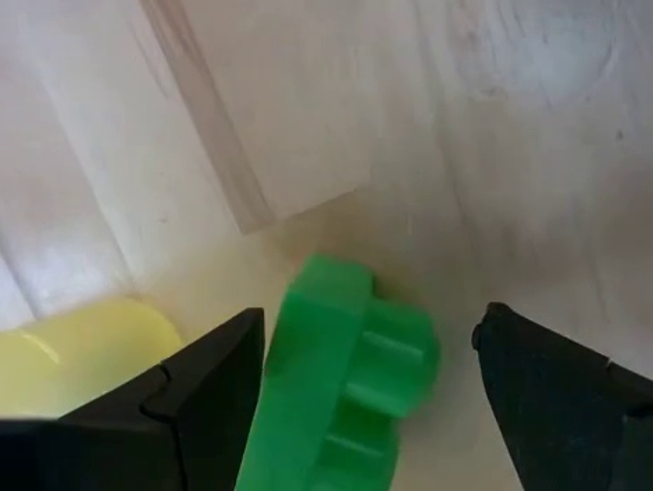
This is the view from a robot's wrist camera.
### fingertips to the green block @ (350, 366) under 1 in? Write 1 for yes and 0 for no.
1

